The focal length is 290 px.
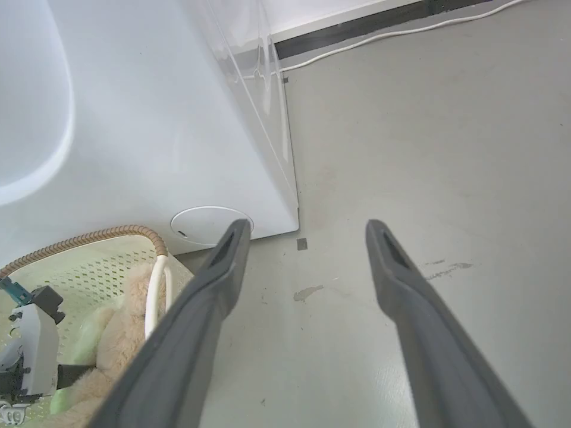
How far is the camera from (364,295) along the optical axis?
0.403 meters

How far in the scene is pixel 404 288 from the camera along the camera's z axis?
3.06 inches

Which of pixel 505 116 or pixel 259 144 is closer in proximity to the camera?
pixel 259 144

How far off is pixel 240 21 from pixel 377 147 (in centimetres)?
30.6

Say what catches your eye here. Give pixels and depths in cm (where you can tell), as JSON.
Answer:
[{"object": "white washing machine", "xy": [129, 118], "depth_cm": 25.1}, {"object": "basket", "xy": [99, 237], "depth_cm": 38.0}, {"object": "white cord", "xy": [395, 33]}]

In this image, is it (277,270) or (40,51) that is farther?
(277,270)

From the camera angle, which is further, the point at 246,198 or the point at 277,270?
the point at 277,270

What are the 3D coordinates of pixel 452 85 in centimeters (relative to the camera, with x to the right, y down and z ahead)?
(32.6, -25.2, 54.7)

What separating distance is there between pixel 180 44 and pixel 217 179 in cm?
14.8

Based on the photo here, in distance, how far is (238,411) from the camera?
1.222ft

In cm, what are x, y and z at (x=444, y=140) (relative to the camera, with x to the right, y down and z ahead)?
(27.7, -12.9, 49.2)

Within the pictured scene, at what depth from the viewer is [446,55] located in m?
0.590

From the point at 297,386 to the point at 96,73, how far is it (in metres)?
0.389

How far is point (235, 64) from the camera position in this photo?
0.270 m

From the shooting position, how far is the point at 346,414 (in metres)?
0.338

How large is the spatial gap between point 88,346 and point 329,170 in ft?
1.591

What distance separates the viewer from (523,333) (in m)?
0.327

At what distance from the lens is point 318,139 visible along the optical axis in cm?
57.3
